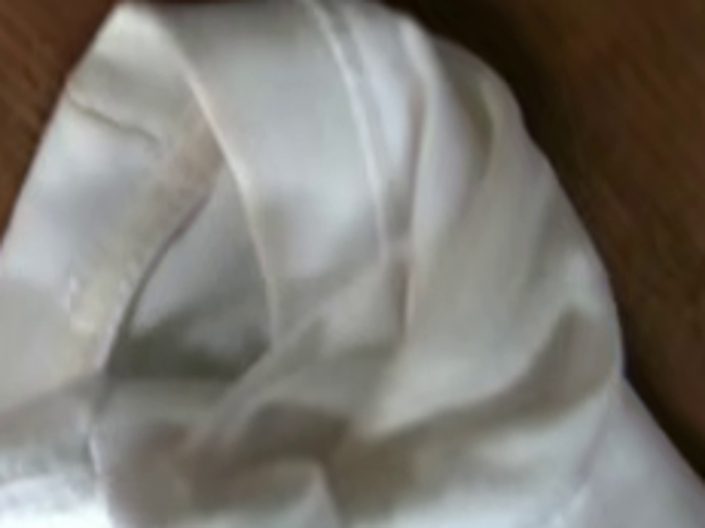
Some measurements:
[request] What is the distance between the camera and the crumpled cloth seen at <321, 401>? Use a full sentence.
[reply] Seen from the camera, the crumpled cloth seen at <321, 401> lies at a depth of 14.4 cm.
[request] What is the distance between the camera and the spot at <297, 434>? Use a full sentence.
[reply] Seen from the camera, the spot at <297, 434> lies at a depth of 14.3 cm.
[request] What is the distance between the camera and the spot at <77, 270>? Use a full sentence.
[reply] Seen from the camera, the spot at <77, 270> lies at a depth of 13.9 cm.
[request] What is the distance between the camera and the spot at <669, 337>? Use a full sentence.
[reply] Seen from the camera, the spot at <669, 337> lies at a depth of 15.7 cm.
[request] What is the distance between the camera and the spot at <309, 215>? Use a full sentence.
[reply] Seen from the camera, the spot at <309, 215> lies at a depth of 13.7 cm.
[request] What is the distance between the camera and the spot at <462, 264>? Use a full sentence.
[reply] Seen from the camera, the spot at <462, 264> lies at a depth of 14.0 cm.
